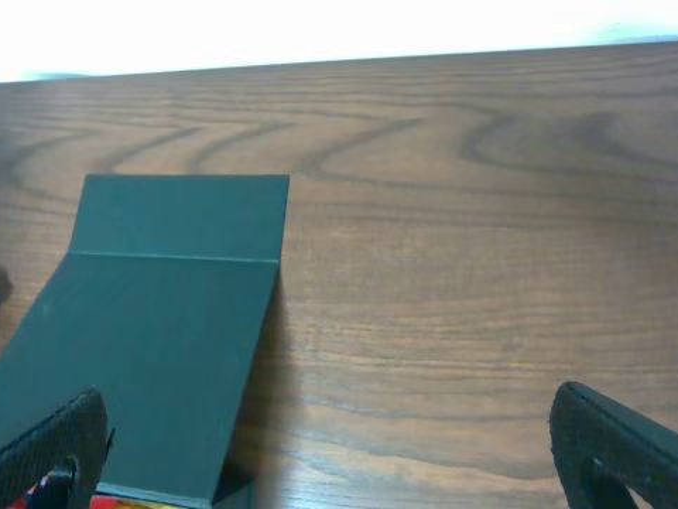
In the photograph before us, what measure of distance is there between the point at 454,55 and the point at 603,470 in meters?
0.393

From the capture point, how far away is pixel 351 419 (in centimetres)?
33.6

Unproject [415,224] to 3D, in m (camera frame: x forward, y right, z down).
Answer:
(0.368, 0.061, -0.024)

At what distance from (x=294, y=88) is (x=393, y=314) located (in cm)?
22.4

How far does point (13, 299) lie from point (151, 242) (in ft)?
0.466

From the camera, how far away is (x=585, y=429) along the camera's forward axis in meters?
0.081

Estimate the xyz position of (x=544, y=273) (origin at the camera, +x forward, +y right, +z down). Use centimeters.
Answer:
(34.3, 15.1, 1.4)

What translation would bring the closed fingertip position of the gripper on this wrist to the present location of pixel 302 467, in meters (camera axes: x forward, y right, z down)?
(0.237, -0.023, 0.120)

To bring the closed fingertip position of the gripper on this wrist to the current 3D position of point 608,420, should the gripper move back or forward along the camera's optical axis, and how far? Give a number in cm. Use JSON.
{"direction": "back", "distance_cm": 1.9}

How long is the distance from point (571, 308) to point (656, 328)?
55 millimetres

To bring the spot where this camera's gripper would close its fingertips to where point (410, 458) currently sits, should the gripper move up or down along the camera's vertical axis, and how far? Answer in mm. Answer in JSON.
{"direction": "down", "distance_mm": 109}

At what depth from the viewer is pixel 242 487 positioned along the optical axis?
31.4cm

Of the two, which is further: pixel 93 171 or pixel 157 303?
pixel 93 171

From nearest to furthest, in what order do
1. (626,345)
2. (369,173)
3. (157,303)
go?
(626,345)
(157,303)
(369,173)

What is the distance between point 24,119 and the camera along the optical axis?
1.498ft

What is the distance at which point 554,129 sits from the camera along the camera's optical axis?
14.62 inches

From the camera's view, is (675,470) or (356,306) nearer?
(675,470)

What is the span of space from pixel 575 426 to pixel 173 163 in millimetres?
402

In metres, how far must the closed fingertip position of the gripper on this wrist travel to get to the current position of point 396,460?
0.259

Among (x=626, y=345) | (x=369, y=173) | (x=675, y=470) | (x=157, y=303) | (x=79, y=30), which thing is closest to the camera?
(x=675, y=470)

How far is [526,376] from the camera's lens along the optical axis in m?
0.327

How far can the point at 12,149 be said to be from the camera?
449 mm

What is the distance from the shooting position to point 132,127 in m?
0.433

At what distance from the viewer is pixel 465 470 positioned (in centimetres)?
31.7

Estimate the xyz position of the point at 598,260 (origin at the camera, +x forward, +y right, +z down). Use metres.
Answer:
(0.340, 0.189, 0.005)

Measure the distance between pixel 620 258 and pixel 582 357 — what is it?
0.078m

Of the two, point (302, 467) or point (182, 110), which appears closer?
point (302, 467)
